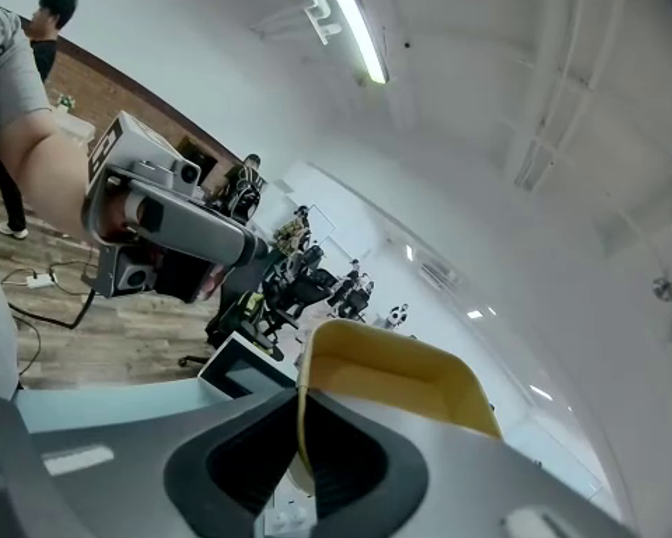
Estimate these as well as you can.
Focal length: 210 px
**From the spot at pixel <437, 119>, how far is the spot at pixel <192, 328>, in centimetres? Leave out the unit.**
378.3

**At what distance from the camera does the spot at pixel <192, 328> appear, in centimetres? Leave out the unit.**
170.9

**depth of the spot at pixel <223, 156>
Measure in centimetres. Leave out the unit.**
267.6

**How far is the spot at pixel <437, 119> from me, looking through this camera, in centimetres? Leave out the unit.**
242.6

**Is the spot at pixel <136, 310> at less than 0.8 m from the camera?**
no

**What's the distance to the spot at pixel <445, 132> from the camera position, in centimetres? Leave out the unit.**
252.9

